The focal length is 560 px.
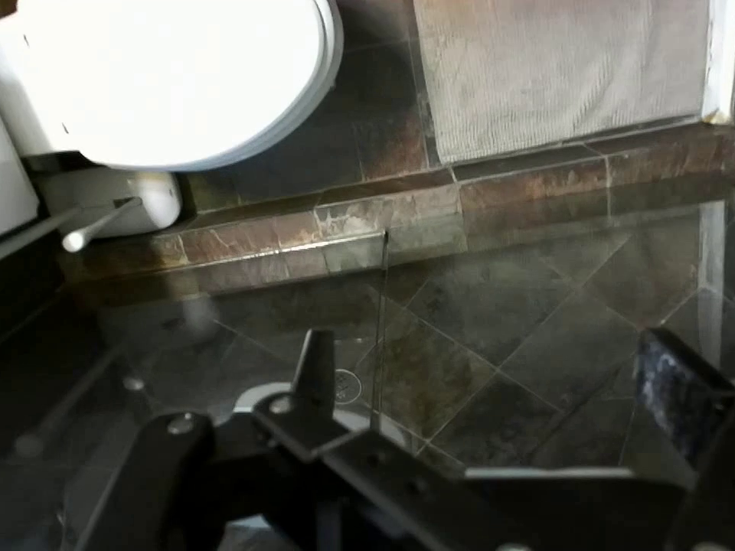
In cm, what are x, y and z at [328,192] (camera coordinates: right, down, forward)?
(-8.8, -19.0, 129.1)

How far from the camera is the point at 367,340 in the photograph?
4.529ft

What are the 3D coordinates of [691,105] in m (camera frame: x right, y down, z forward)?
(0.711, -0.372, 1.216)

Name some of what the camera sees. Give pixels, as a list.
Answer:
- reflective glass door (540, 261)

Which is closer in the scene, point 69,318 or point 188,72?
point 188,72

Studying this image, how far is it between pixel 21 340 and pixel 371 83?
0.871m

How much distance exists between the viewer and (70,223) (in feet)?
3.906

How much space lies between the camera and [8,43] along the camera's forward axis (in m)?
0.900

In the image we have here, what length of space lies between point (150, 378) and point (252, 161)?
0.538 meters

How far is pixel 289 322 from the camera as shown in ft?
4.554

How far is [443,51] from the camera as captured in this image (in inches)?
47.01

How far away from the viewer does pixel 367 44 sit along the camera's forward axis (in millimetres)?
1198

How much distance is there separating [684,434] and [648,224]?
1239mm

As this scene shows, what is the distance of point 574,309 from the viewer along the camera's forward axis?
1.338m

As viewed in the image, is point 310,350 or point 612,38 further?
point 612,38

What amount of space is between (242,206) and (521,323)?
2.381ft

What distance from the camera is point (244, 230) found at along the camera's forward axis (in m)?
1.202

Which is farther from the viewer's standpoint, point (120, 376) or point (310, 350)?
point (120, 376)
